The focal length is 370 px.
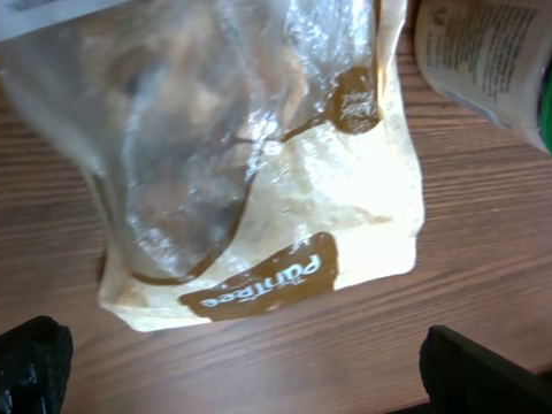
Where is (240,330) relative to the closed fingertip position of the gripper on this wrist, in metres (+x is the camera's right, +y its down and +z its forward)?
(-0.013, 0.043, 0.136)

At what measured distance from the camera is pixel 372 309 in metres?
0.256

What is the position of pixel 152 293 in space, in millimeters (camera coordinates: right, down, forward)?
(-49, 34, 143)

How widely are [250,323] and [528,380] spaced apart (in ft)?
0.574

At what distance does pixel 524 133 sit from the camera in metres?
0.116

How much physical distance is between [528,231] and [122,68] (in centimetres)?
26.0

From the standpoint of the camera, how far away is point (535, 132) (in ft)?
0.361

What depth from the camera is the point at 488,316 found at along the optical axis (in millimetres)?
306

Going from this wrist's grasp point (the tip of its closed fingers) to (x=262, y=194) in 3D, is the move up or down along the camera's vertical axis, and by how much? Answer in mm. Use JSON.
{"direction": "up", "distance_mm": 38}

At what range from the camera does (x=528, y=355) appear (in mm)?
378

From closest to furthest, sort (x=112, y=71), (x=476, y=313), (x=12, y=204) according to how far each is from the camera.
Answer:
(x=112, y=71)
(x=12, y=204)
(x=476, y=313)

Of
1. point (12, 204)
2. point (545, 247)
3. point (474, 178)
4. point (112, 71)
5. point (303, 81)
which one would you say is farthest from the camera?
point (545, 247)

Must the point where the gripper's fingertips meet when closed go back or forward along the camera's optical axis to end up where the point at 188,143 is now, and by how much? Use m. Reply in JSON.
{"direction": "forward", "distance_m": 0.018}

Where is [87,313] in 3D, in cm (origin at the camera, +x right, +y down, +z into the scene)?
(-9.8, 5.5, 18.6)

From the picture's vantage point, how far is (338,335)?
26.4 centimetres

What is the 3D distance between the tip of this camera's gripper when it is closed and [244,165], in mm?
57

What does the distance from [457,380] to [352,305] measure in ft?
0.537

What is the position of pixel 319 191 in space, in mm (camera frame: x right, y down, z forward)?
(16, -6, 141)

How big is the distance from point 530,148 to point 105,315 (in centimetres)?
24.0

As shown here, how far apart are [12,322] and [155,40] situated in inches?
6.56

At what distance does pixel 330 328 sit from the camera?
0.837 ft

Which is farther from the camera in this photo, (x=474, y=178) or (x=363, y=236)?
(x=474, y=178)

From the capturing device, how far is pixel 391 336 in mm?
285

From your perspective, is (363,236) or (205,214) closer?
(205,214)

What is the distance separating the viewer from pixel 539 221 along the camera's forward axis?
0.246m

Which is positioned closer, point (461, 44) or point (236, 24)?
point (236, 24)

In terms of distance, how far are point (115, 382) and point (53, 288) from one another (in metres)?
0.093
